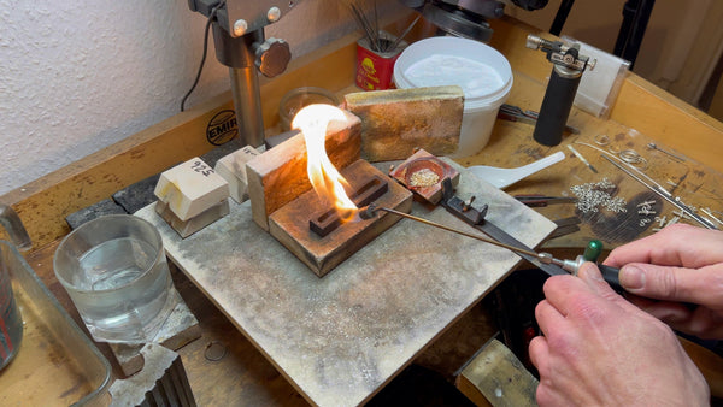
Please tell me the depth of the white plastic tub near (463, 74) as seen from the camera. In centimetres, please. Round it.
About 100 cm.
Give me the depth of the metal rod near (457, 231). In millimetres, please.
About 740 mm from the camera.
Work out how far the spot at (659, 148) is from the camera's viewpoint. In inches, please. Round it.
Depth: 39 in.
